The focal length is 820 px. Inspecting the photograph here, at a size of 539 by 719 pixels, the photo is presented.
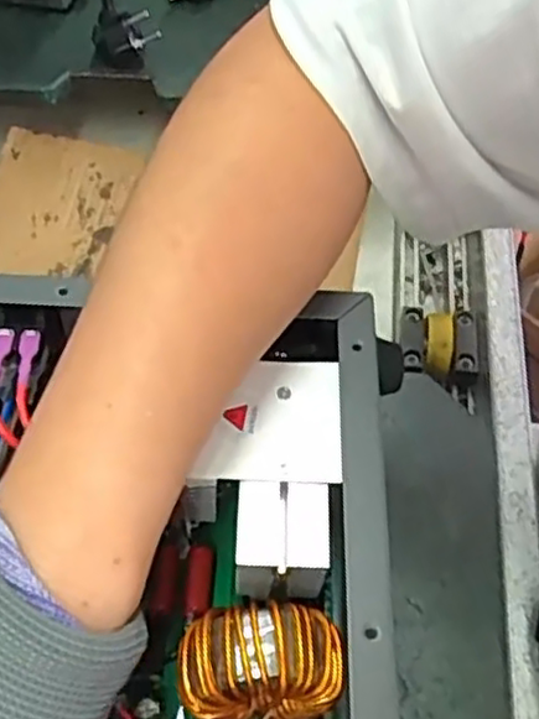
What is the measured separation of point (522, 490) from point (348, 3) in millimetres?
292

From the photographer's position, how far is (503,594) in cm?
43.0

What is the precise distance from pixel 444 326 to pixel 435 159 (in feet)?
0.892

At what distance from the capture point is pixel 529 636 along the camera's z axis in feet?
1.368

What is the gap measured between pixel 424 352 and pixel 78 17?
0.439 metres

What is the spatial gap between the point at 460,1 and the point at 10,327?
8.04 inches

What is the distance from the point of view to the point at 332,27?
277 millimetres

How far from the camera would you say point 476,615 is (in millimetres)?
423

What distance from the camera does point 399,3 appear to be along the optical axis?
0.884 feet

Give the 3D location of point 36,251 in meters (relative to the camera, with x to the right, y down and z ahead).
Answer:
(-0.192, -0.088, 0.668)

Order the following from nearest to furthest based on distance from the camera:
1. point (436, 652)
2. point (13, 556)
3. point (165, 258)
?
point (13, 556) < point (165, 258) < point (436, 652)

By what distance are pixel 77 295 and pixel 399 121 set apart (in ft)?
0.458

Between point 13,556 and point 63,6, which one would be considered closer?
point 13,556

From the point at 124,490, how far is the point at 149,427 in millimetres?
20

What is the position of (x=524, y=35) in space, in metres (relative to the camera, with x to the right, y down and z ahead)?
(0.078, -0.099, 0.251)

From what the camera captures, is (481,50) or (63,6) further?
(63,6)

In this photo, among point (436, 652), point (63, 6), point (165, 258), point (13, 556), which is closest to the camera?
point (13, 556)

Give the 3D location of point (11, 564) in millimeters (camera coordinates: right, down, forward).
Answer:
(-67, 53, 209)

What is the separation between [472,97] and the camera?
0.272 meters

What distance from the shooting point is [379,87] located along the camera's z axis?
281 mm

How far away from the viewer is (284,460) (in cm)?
29.8

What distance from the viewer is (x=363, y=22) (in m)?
0.279
